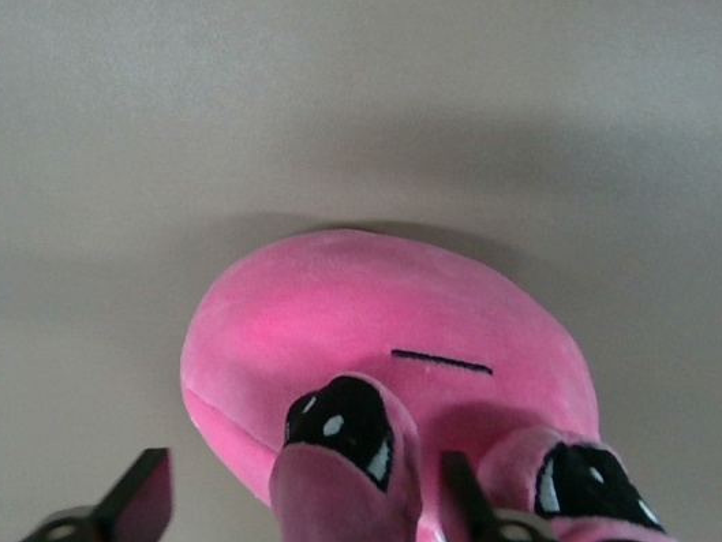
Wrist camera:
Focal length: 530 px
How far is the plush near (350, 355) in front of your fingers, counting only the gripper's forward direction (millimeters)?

8 mm

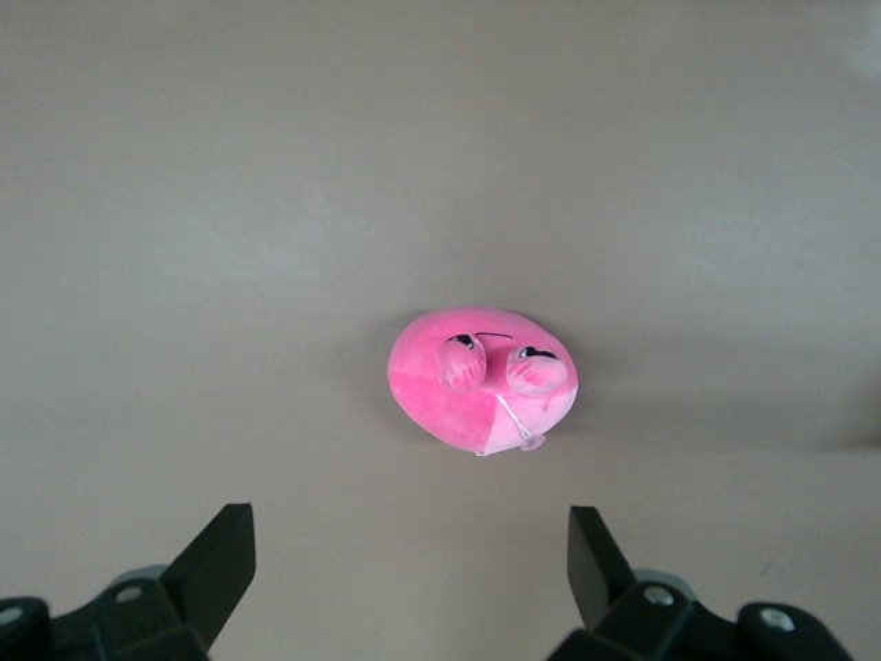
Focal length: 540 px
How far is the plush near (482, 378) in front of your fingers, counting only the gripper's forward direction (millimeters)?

277 mm

